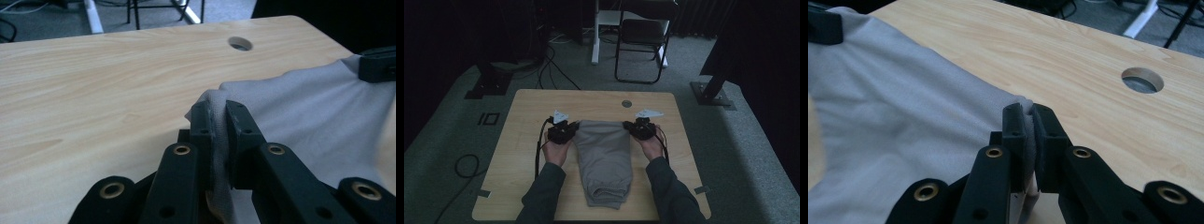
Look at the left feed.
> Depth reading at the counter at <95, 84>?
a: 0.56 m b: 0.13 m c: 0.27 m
c: 0.27 m
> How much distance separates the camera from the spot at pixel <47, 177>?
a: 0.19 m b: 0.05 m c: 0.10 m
a: 0.19 m
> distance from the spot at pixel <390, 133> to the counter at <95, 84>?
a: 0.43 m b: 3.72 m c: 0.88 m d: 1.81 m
a: 0.43 m
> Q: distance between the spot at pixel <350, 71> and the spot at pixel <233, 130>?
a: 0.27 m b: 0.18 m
b: 0.18 m
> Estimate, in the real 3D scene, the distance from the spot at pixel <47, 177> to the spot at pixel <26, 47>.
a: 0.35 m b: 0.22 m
b: 0.22 m
